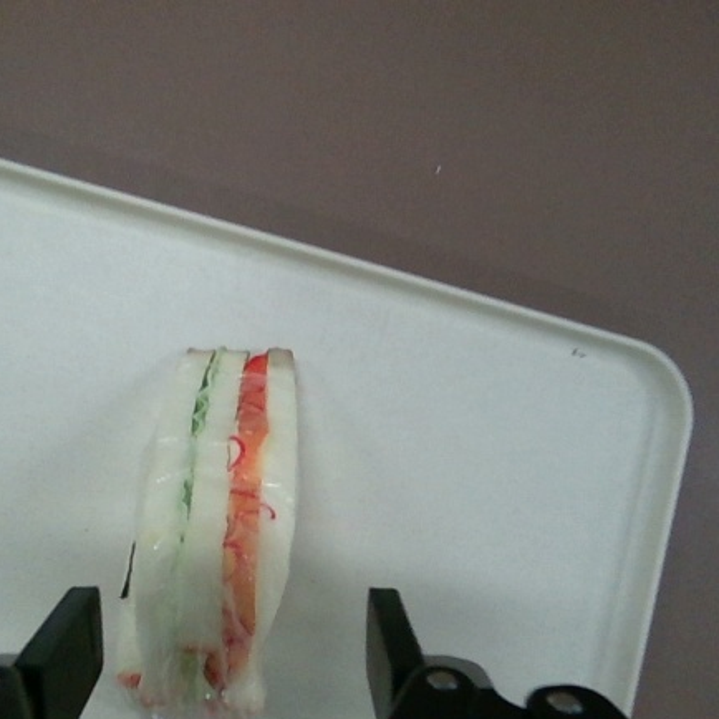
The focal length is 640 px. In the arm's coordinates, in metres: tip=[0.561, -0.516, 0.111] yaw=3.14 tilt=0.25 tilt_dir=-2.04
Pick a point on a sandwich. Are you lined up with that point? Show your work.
Sandwich: at (217, 530)
Spot straight below the gripper: (234, 588)
Error right in the image ≈ -0.005 m
Error up in the image ≈ 0.016 m
Image right, in the arm's axes = (cos(yaw), sin(yaw)) = (cos(3.14), sin(3.14)) = (-1.000, 0.002)
Image up, in the arm's axes = (-sin(yaw), cos(yaw)) = (-0.002, -1.000)
Move = error right * image right + error up * image up = -0.005 * (-1.000, 0.002) + 0.016 * (-0.002, -1.000) = (0.005, -0.016) m
Goal = tip + move = (0.561, -0.516) + (0.005, -0.016) = (0.566, -0.532) m
Length of the move = sqrt(0.005^2 + (-0.016)^2) = 0.017 m
Lined up (within 0.02 m)? 0.017 < 0.02, so yes
